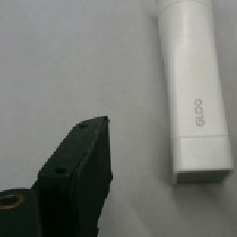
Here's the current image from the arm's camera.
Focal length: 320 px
Q: How far is the spot at (128, 166) located from the spot at (141, 111) in centimetres?
A: It's about 2.4 cm.
Q: From the camera, how far is the white glue stick at (194, 75) in centimetres?
A: Looks like 11.4 cm.
Q: What's the distance from my viewpoint to the spot at (41, 49) in centimetres?
A: 15.6 cm or so.
Q: Could you estimate how far the spot at (128, 166) is from the camera in centimetres?
A: Maybe 12.3 cm.
Q: Is the spot at (108, 60) more in the foreground than the spot at (56, 208)?
A: no
Q: Determine whether the spot at (38, 15) is positioned at a distance of less than 9.9 cm from the camera.
A: no
Q: Estimate the true distance between the spot at (91, 189) and the white glue stick at (194, 75). Use centimetres.
A: Roughly 5.9 cm in a straight line.
